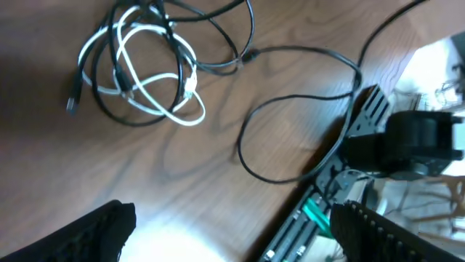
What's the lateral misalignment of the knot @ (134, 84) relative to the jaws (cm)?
left: 12.1 cm

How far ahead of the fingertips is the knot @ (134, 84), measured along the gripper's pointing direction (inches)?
about 8.3 in

